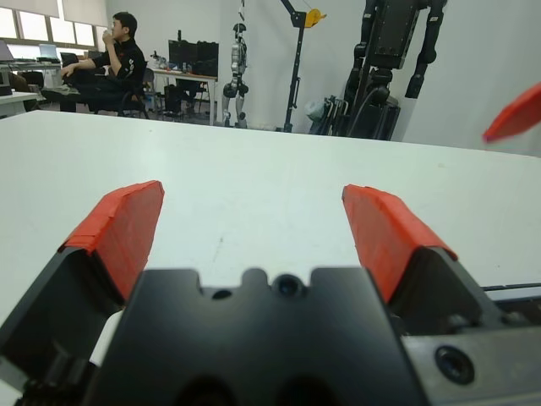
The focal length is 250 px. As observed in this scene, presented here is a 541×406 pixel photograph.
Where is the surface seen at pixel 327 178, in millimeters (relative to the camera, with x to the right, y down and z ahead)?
(116, -55, 403)

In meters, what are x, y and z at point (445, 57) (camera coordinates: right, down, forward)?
(1.654, -1.350, 2.166)

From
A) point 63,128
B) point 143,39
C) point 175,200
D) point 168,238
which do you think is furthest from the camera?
point 143,39

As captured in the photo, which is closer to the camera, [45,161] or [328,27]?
[45,161]

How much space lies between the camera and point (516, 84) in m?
2.115

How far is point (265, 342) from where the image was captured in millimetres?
46

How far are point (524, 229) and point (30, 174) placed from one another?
61.9 cm

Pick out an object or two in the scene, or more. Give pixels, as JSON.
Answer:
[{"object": "seated person", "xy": [114, 64]}]

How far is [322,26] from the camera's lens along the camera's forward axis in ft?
7.892

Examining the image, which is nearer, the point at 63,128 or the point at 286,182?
the point at 286,182

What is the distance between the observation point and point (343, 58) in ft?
8.183

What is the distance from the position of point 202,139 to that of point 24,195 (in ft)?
1.079

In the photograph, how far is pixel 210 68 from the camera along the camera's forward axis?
293.6 cm

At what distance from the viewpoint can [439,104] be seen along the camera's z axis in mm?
2328

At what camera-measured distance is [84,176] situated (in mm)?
316

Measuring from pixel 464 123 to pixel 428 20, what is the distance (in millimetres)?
1240

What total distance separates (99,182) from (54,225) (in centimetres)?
9.6

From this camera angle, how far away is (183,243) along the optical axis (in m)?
0.219
